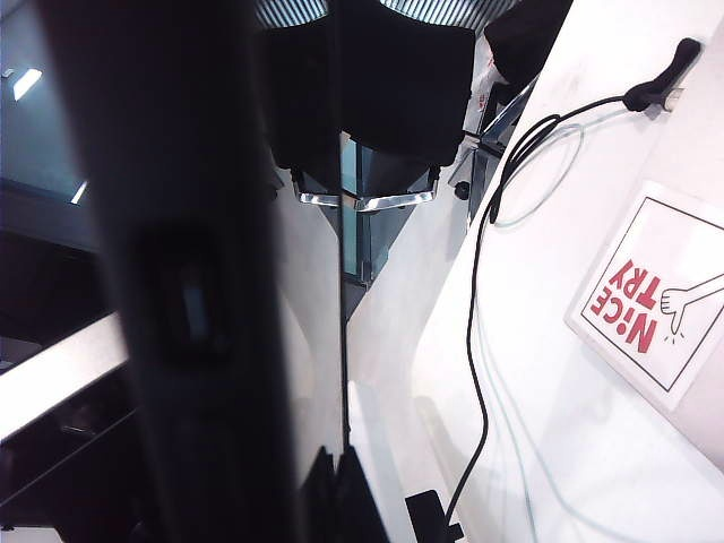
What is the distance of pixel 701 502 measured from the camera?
0.754 feet

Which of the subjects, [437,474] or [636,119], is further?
[437,474]

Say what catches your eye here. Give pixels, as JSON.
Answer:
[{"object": "phone", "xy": [318, 362]}]

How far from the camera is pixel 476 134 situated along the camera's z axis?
5.636 ft

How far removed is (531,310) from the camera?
0.387 m

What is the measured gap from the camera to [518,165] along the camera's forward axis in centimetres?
46.2

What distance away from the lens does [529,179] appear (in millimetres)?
439

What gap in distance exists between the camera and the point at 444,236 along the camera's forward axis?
2.004m

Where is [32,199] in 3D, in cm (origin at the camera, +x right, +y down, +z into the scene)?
(-181.9, -37.9, 279.3)

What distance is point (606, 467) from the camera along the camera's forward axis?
0.934 ft

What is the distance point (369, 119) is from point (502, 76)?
0.673 m

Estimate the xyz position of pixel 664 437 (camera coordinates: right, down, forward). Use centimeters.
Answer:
(14.7, 8.3, 25.6)

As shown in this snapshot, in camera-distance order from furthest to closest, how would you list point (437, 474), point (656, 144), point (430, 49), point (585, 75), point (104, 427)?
point (430, 49) > point (437, 474) > point (585, 75) > point (656, 144) > point (104, 427)

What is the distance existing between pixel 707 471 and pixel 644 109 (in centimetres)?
21.4

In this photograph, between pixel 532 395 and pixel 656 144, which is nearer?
pixel 656 144

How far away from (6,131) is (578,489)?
10.692 ft

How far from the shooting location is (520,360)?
383 millimetres

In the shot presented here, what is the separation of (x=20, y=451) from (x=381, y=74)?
1.419m
